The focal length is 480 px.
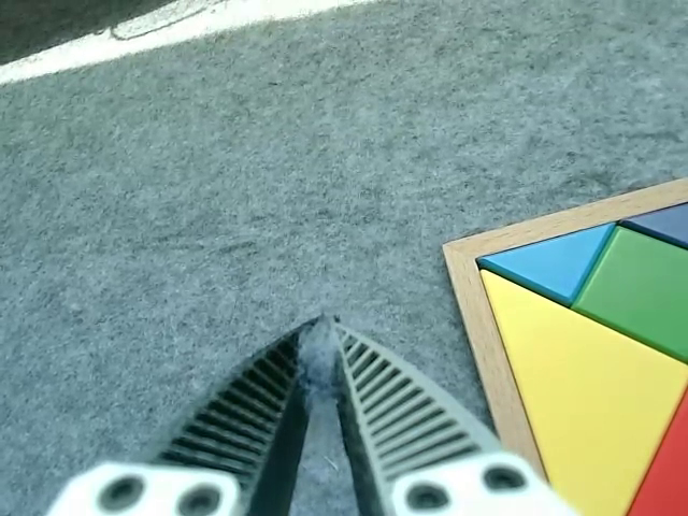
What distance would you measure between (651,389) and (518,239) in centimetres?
6.3

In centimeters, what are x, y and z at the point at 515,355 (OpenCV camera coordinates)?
(5.6, 3.2, 15.9)

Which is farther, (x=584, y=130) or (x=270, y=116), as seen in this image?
(x=270, y=116)

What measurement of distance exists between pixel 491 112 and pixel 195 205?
5.72 inches

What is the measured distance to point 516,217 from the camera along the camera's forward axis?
0.613 feet

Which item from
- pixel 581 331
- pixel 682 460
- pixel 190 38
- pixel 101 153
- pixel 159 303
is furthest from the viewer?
pixel 190 38

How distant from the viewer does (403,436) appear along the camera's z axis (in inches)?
3.55

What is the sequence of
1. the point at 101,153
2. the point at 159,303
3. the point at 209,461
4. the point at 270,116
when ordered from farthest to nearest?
the point at 101,153, the point at 270,116, the point at 159,303, the point at 209,461

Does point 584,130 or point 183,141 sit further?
point 183,141

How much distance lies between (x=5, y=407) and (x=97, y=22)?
0.894ft

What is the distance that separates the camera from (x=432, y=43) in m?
0.242

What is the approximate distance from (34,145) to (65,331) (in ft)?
0.467

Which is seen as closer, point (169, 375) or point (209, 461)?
point (209, 461)

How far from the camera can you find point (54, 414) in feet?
0.680

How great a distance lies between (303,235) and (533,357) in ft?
0.342

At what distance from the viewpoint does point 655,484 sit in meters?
0.132

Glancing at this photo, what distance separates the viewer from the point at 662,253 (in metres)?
0.159

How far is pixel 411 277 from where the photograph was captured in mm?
188

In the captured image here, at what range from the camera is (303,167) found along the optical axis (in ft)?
0.753

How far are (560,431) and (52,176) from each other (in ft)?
0.948

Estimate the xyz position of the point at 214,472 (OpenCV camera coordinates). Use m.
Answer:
(-0.022, 0.036, 0.082)

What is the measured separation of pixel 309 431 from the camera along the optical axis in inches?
6.80

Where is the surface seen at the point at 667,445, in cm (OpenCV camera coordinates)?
(9.0, 5.3, 13.6)
